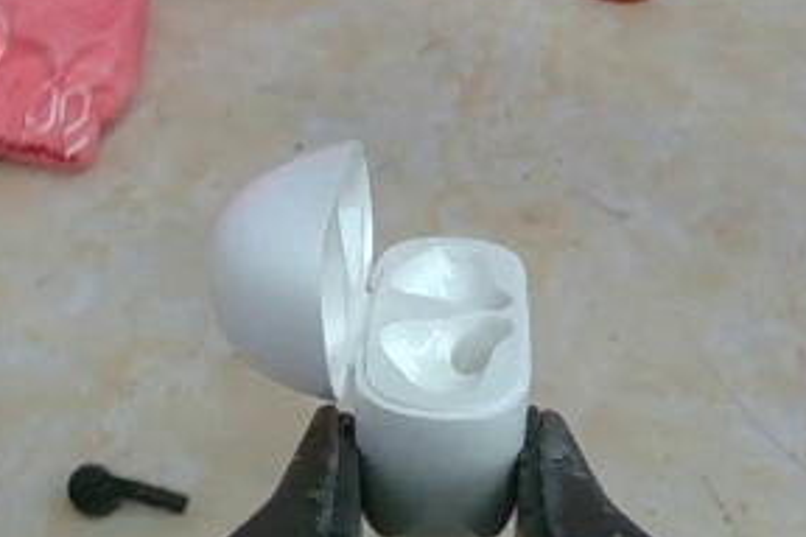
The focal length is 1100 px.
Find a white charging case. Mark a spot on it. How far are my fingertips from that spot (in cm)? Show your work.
Where the fingertips would meet: pixel (449, 439), depth ≈ 14.9 cm
White charging case: pixel (412, 339), depth ≈ 12.5 cm
Forward = object depth - fingertip depth = 12.5 - 14.9 = -2.4 cm
Right of the fingertips ≈ -0.4 cm
Down from the fingertips ≈ -1.4 cm
Total distance = √(forward² + right² + down²) = √((-2.4)² + (-0.4)² + (-1.4)²) = 2.8 cm
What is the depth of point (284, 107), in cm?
46.1
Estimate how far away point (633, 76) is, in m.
0.527
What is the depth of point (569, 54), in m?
0.533
